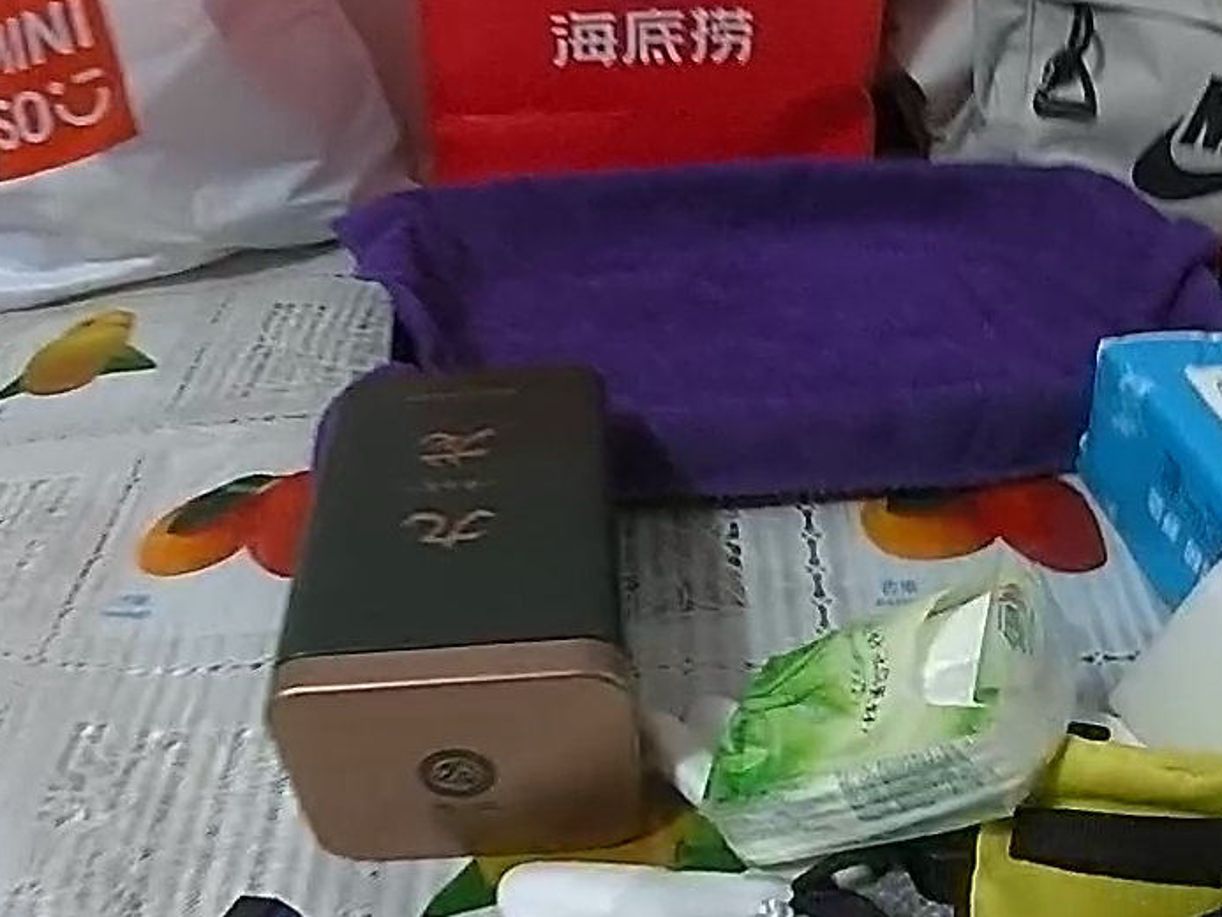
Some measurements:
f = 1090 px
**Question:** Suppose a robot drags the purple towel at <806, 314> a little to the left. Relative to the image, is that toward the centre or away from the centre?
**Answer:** toward the centre

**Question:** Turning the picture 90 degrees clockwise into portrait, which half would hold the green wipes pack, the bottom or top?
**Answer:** bottom

